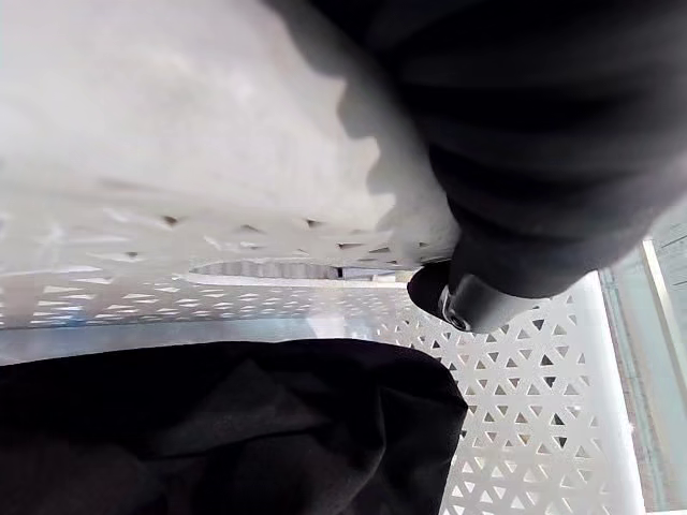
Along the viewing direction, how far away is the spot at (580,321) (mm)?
about 172 mm
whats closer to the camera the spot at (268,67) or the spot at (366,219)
the spot at (268,67)
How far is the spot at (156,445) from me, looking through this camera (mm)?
about 93 mm
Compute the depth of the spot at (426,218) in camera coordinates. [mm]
about 71 mm
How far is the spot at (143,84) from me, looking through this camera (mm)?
about 35 mm
